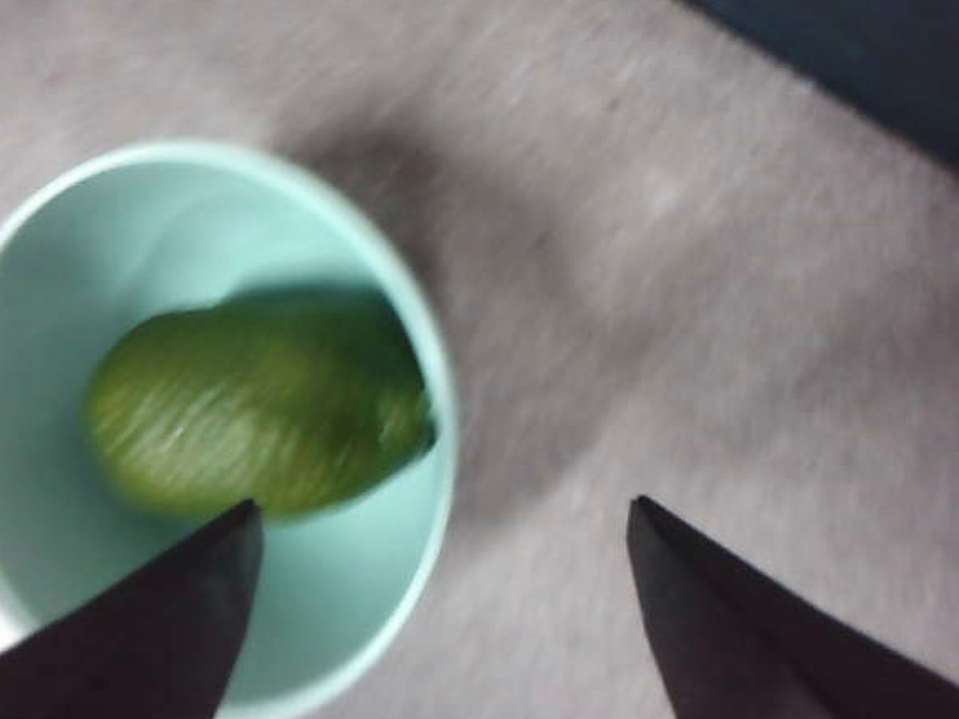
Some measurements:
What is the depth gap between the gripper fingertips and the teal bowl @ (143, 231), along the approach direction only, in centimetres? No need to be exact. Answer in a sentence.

The teal bowl @ (143, 231) lies ahead of the gripper tips, along the gripper axis, by 7 centimetres.

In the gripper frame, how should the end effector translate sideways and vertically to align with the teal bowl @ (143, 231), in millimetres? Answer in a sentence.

In the gripper frame, pointing the fingers straight at the teal bowl @ (143, 231) calls for a shift of 73 millimetres to the left and 32 millimetres up.

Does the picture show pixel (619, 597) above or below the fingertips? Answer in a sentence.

Pixel (619, 597) appears below the fingertips in the picture.

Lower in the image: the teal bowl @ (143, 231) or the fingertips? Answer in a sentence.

In the image, the fingertips appear lower than the teal bowl @ (143, 231).

